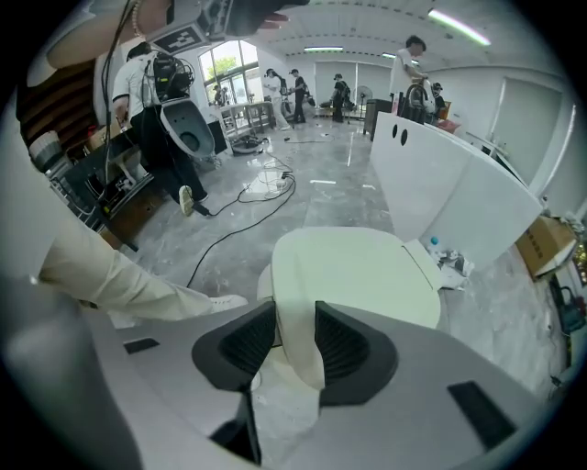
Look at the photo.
viewer distance to the surface at (x=237, y=134):
209 cm
the surface at (x=373, y=146) distance to camera:
127 cm
the surface at (x=318, y=189) vs the surface at (x=328, y=212) nearer camera:
the surface at (x=328, y=212)
the surface at (x=363, y=188) range from camera:
101 cm
camera depth of the surface at (x=236, y=235):
81 cm
the surface at (x=239, y=189) z-depth:
115 cm
the surface at (x=328, y=212) → the surface at (x=373, y=146) length:
115 cm
